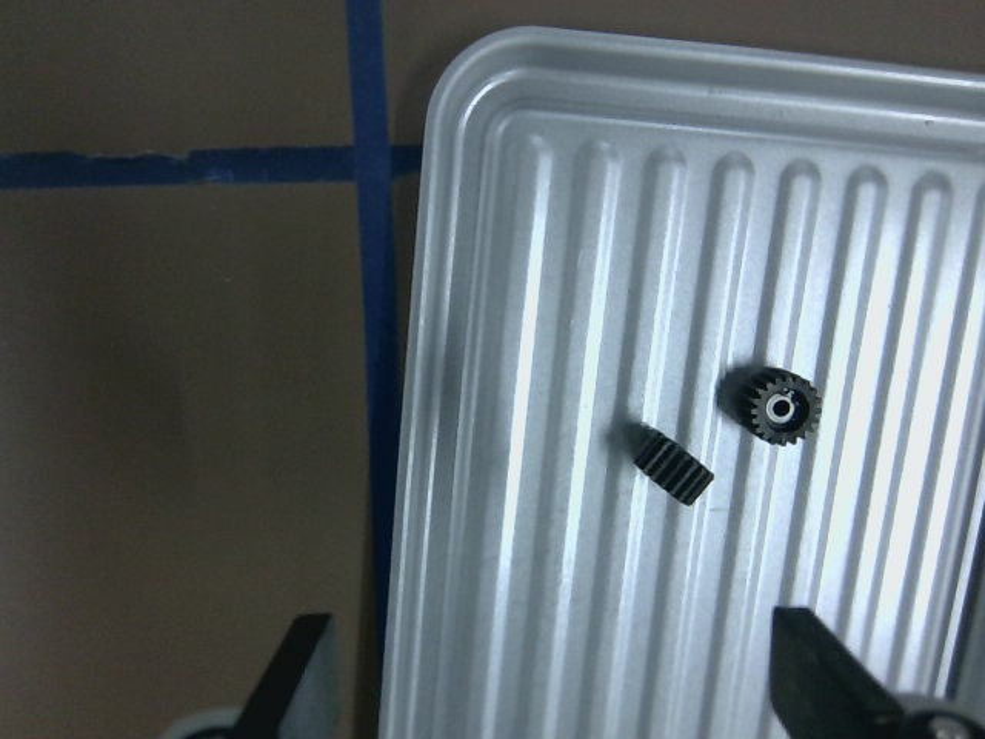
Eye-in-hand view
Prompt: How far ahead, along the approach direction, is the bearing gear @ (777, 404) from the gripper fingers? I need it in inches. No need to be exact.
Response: 2 inches

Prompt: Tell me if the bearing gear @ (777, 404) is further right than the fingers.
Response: yes

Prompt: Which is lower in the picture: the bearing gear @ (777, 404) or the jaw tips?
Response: the jaw tips

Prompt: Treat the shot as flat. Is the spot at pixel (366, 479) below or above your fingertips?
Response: above

